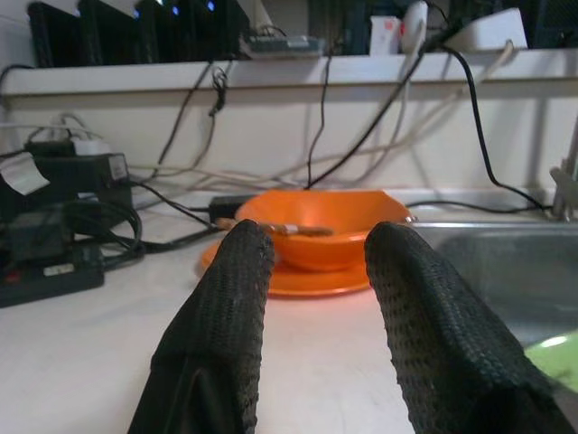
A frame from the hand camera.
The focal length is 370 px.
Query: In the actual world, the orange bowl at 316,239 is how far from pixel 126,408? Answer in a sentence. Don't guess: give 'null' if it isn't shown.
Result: From the orange bowl at 316,239 to pixel 126,408 it is 19.2 centimeters.
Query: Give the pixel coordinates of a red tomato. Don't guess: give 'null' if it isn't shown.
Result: null
